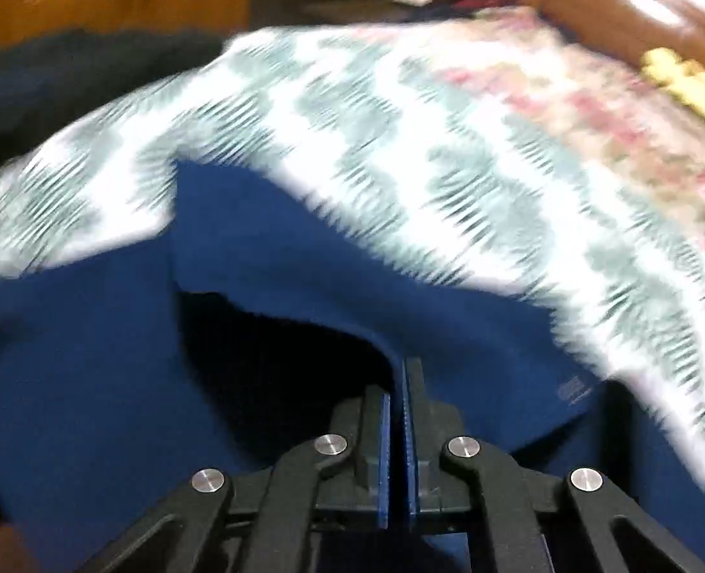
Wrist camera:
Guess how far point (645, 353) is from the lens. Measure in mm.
269 mm
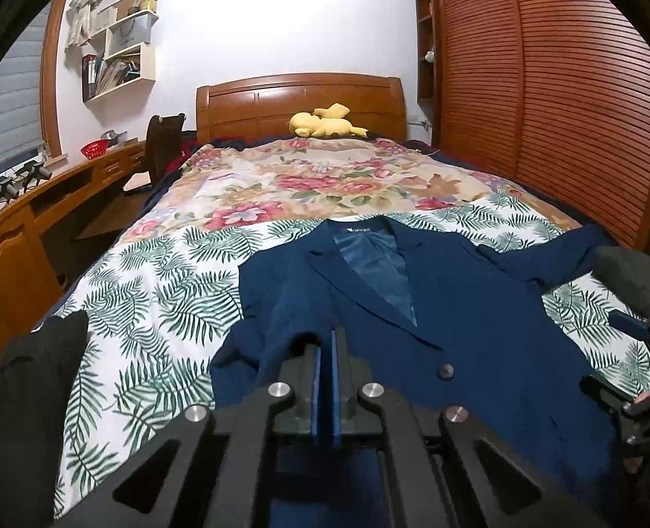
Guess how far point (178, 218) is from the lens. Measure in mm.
706 mm
